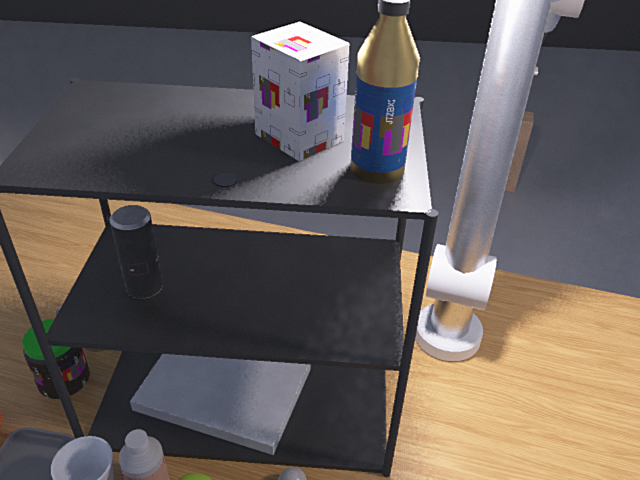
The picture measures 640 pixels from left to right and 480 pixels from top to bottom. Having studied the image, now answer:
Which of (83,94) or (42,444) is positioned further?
(42,444)

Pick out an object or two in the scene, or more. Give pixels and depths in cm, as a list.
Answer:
- box (223, 397): 103.8 cm

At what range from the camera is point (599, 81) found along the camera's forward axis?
11.884 ft

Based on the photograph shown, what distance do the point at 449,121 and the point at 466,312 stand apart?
2250mm

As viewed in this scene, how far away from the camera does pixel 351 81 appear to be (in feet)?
11.59

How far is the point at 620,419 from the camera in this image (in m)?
1.07

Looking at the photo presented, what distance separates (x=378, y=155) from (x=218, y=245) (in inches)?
15.94

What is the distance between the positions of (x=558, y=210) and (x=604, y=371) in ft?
5.23

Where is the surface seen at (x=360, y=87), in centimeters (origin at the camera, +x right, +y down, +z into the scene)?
(4.1, -15.6, 63.8)

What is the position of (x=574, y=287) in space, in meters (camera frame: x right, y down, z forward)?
(0.539, 0.101, 1.321)

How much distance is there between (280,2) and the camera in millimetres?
3929

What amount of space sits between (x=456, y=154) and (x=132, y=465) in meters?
2.38

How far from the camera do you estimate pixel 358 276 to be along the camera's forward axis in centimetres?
94.5

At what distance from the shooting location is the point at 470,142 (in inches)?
37.97

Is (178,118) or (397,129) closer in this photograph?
(397,129)

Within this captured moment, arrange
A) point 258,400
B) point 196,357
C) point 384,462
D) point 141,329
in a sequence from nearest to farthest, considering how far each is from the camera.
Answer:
1. point 141,329
2. point 384,462
3. point 258,400
4. point 196,357

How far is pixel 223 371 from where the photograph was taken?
1079 millimetres

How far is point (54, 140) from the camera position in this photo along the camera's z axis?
74.7cm
